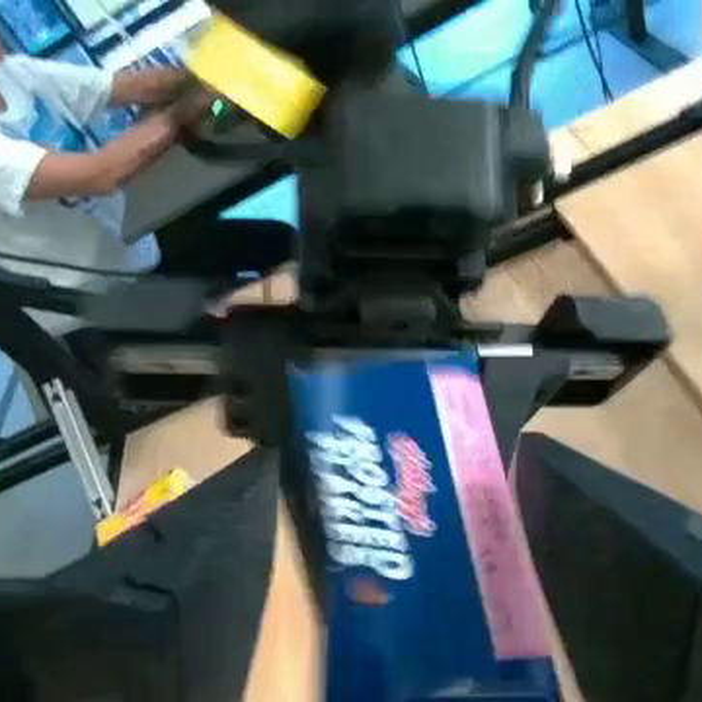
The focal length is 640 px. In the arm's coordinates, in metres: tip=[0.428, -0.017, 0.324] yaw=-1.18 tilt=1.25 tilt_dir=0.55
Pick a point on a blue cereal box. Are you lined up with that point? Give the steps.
Blue cereal box: at (439, 632)
Spot straight below the gripper: (399, 459)
Gap right in the picture ≈ 0.000 m
Gap up in the picture ≈ -0.026 m
Picture right, in the arm's axes = (cos(yaw), sin(yaw)) = (cos(-1.18), sin(-1.18)) = (0.381, -0.925)
Picture up, in the arm's axes = (-sin(yaw), cos(yaw)) = (0.925, 0.381)
Move = gap right * picture right + gap up * picture up = 0.000 * (0.381, -0.925) + (-0.026) * (0.925, 0.381) = (-0.024, -0.010) m
Target = tip + move = (0.428, -0.017) + (-0.024, -0.010) = (0.404, -0.027) m
Distance to move = sqrt((-0.024)^2 + (-0.010)^2) = 0.026 m
Lined up (within 0.02 m)? 0.026 >= 0.02, so no
